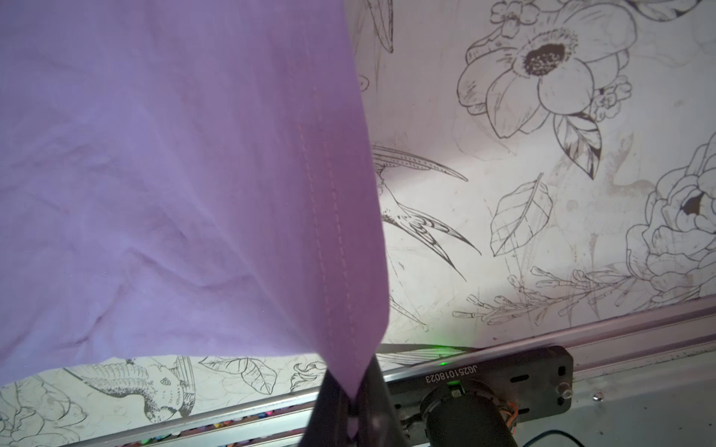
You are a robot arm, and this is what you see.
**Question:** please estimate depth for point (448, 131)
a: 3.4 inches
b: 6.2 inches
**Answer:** b

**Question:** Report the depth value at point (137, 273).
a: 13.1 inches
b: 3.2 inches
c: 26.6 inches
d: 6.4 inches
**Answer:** d

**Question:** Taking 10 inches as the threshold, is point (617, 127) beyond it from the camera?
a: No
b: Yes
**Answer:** a

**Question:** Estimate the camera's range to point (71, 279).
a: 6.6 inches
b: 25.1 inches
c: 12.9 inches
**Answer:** a

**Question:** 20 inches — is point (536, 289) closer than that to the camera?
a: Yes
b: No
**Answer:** a

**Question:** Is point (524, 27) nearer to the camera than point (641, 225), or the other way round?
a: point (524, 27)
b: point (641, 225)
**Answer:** a

